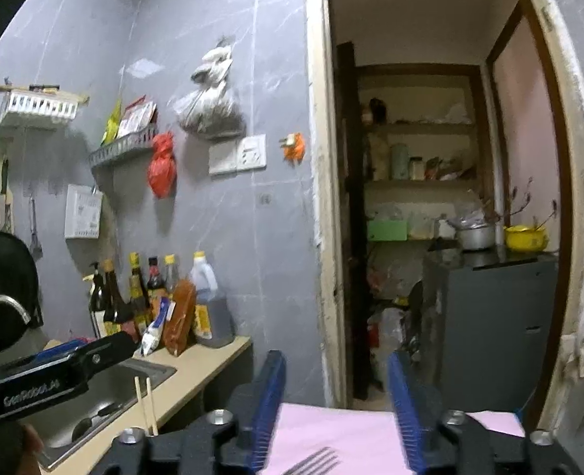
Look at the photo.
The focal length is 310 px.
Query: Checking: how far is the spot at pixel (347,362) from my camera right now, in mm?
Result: 858
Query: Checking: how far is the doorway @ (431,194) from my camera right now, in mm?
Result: 1894
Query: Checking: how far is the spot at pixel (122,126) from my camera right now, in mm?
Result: 827
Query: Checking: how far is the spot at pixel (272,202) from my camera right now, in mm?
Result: 790
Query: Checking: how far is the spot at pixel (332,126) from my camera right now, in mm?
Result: 756
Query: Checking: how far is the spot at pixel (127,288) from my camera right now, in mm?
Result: 926
